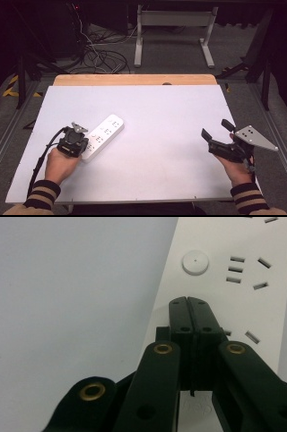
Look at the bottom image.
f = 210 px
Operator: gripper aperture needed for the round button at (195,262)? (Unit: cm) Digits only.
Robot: 1.4
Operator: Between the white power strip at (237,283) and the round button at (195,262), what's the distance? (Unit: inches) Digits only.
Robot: 1.0
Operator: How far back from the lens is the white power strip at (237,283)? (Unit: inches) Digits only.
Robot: 4.4
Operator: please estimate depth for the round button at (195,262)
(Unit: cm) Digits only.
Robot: 11.6
